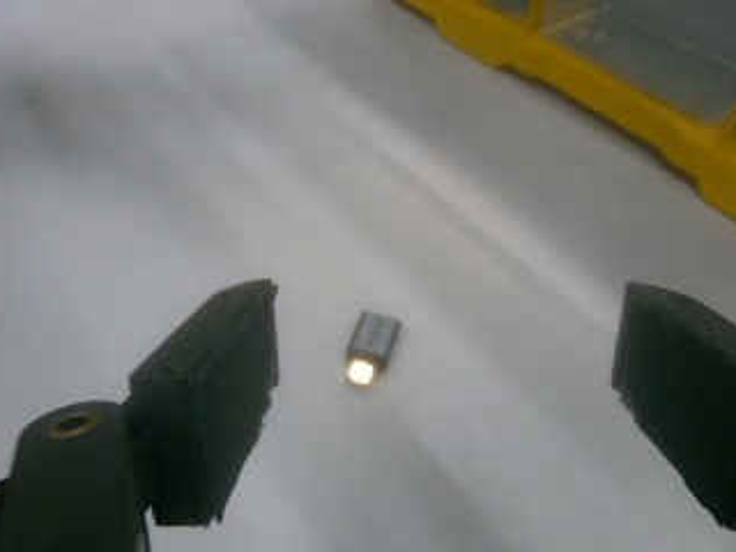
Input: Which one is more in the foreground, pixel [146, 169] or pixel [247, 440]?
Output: pixel [247, 440]
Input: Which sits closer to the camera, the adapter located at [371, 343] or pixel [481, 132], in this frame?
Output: adapter located at [371, 343]
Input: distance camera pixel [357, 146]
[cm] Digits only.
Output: 25.0
